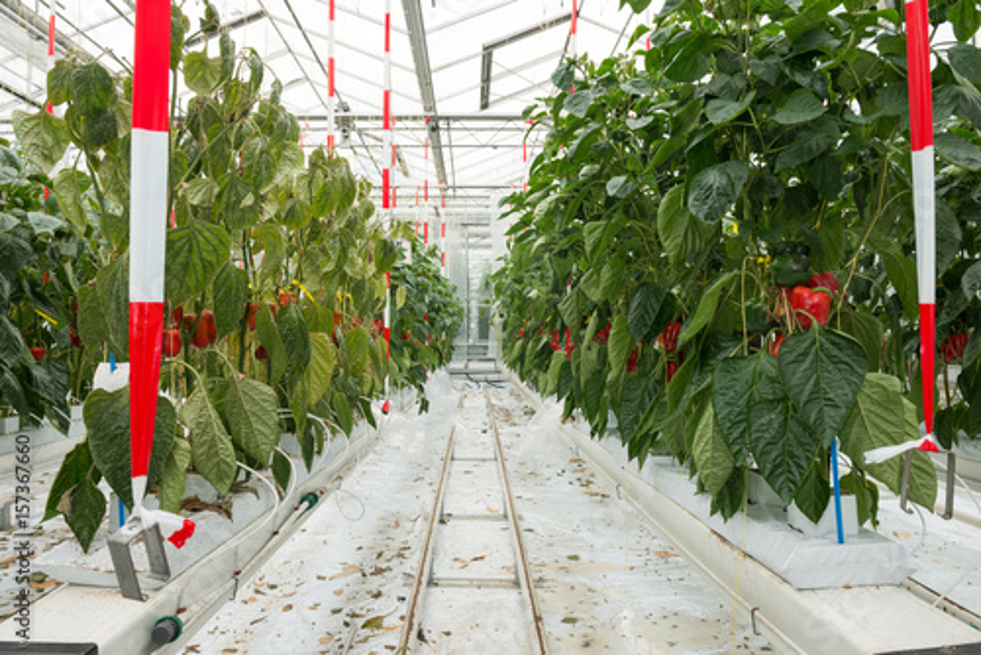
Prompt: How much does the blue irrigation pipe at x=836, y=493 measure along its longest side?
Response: 153 mm

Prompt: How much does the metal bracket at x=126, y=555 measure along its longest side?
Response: 98 mm

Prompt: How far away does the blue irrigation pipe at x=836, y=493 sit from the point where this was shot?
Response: 1126 mm

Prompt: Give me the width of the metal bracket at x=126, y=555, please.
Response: 67 mm

